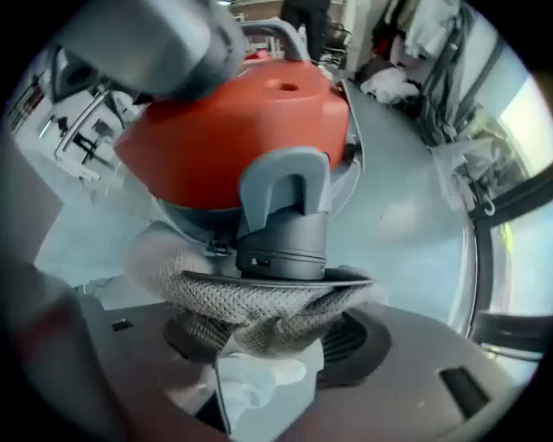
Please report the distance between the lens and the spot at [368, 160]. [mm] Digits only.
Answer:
576
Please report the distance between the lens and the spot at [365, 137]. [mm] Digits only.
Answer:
622
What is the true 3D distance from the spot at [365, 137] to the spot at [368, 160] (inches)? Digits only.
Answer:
7.5
